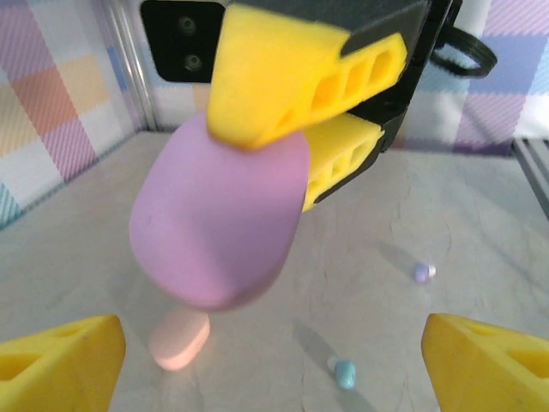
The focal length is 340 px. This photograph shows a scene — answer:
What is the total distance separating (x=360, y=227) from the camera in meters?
0.423

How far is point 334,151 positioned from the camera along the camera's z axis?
12.0cm

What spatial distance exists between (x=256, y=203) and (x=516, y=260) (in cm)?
39.2

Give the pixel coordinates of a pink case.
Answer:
[178,337]

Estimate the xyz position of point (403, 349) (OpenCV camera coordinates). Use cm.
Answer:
(11.6, 12.4, 29.0)

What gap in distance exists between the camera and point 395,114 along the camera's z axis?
136mm

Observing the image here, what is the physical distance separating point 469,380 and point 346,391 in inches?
8.75

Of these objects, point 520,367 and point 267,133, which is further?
point 267,133

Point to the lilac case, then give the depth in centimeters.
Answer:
(219, 223), 7.9 centimeters

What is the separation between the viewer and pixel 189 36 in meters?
0.158

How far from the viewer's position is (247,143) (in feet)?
0.282

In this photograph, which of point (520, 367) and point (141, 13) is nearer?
point (520, 367)

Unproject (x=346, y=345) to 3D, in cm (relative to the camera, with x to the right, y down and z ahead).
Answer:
(6.9, 12.3, 29.7)

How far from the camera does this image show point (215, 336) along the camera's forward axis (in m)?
0.315

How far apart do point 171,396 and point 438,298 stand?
0.260m

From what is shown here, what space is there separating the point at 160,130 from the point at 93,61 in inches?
7.73

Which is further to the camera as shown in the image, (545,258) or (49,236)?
(49,236)

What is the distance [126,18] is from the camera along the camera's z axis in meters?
0.653

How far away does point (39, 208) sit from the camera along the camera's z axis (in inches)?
20.37
